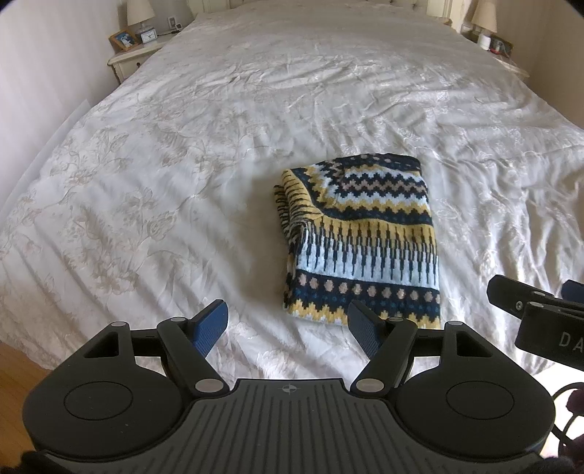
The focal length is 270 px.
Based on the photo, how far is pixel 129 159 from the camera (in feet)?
1.463

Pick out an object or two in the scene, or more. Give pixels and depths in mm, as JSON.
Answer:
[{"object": "knitted garment", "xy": [361, 237], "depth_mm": 318}, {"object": "white floral bedspread", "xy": [183, 164], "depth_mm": 429}]

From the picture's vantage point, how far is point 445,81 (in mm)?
665

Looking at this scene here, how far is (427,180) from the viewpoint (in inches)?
16.37

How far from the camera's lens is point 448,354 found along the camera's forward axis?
0.224 feet

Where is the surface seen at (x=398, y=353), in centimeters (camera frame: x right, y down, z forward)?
(3.4, 3.4, 7.5)

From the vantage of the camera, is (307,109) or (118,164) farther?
(307,109)

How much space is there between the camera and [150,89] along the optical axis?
62.1 cm

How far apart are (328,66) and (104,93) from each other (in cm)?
150.4

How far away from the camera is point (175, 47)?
2.786 ft

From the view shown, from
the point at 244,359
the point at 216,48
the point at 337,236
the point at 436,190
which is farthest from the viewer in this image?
the point at 216,48

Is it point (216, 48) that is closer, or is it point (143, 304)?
point (143, 304)

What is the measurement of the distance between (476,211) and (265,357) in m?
0.406

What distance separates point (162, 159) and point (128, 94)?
41.4 centimetres

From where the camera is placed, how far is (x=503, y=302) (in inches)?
4.33

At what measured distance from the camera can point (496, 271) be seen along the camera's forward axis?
0.330 metres

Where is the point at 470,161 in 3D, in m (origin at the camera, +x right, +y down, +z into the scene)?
(0.368, -0.169, 0.443)

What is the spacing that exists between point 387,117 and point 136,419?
62.1 centimetres
